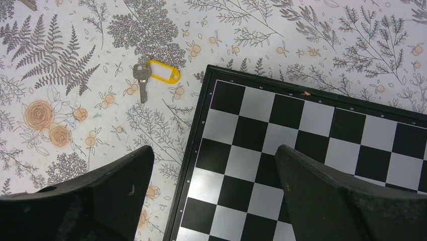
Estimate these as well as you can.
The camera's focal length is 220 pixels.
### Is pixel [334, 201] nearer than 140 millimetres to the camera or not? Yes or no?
yes

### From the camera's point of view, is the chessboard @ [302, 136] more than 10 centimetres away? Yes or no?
yes

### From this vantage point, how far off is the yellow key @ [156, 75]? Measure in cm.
Close to 28.3 centimetres.

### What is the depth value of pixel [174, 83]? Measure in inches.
Roughly 11.1 inches from the viewpoint.

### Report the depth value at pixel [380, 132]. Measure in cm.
It's 24.8 centimetres away.

